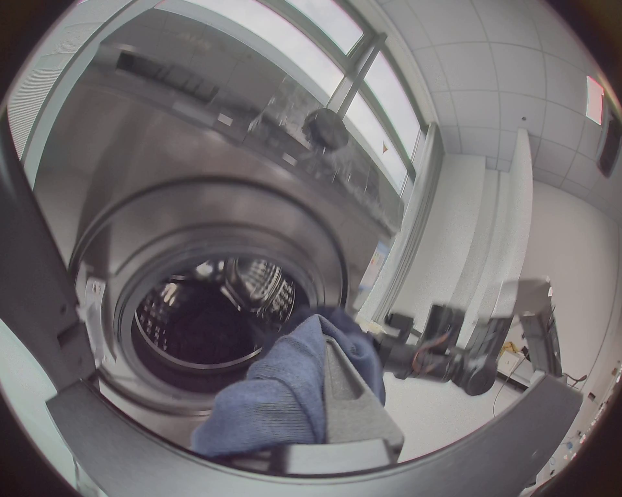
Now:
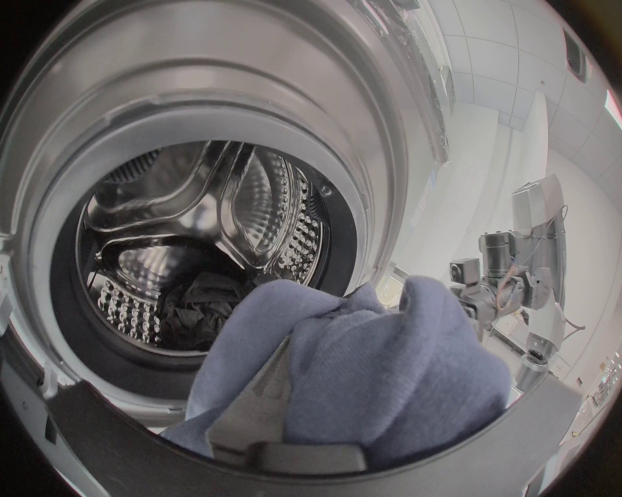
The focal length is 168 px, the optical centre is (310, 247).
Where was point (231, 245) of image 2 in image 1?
[232, 290]
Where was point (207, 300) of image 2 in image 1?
[210, 328]
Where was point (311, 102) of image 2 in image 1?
[271, 236]
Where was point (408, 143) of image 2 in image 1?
[342, 237]
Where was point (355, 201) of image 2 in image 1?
[301, 277]
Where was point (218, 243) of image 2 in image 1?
[222, 288]
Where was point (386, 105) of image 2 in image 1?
[319, 224]
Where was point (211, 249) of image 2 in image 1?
[217, 293]
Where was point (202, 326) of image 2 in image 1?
[203, 348]
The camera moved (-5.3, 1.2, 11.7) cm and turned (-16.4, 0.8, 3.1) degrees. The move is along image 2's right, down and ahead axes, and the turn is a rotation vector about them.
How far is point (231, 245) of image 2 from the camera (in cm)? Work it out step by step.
Same point in image 1: (232, 290)
Lens distortion: small
With the camera's turn undone = (232, 290) rotated by (16.4, -0.8, -3.1) degrees = (233, 245)
Shift in x = 233 - 231 = 2 px, too small to triangulate
Depth by eye ≈ 39.0 cm
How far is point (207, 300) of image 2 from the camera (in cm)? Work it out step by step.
Same point in image 1: (210, 328)
Lens distortion: too large to triangulate
Depth by eye ≈ 27.0 cm
